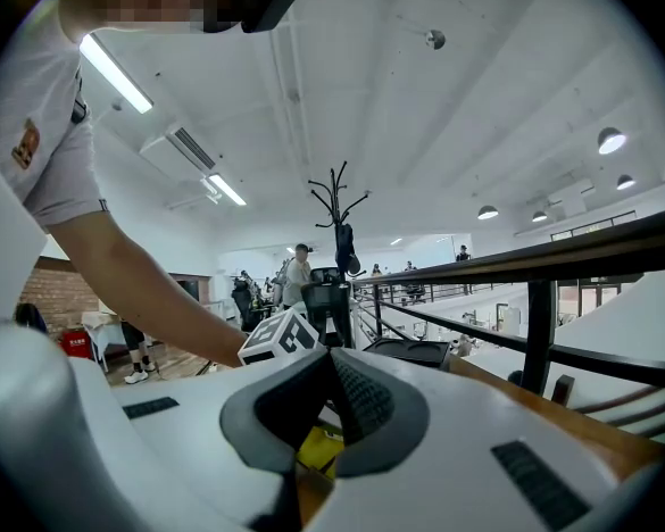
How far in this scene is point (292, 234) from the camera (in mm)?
5288

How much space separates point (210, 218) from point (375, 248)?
18.482ft

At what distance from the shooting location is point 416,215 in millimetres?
5269

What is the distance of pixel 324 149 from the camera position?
3.468 metres

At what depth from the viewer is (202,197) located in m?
3.258

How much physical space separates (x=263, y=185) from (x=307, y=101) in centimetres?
263.0

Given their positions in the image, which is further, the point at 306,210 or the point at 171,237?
the point at 306,210

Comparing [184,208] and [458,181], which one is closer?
[184,208]

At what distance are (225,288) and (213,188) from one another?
3.290 metres

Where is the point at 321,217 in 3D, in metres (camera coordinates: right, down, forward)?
(-0.357, -1.525, 5.274)

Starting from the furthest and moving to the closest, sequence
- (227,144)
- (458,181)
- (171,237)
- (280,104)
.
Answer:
1. (458,181)
2. (171,237)
3. (227,144)
4. (280,104)

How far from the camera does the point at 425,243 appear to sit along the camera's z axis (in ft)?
19.173

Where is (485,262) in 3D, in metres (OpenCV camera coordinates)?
(0.389, -0.008, 0.353)

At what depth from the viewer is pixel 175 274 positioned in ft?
11.634

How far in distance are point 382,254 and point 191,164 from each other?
573.3 centimetres

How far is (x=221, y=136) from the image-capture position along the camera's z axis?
2451mm

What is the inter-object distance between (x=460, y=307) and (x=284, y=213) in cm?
616.4

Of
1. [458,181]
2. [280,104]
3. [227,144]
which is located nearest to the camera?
[280,104]

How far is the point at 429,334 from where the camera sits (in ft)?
16.155

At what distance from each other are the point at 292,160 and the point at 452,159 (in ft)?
13.676

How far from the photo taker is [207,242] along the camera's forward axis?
4.715 meters

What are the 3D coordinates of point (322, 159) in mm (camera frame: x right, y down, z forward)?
(-244, -2616, 3801)

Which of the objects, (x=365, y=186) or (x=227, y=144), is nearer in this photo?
(x=227, y=144)
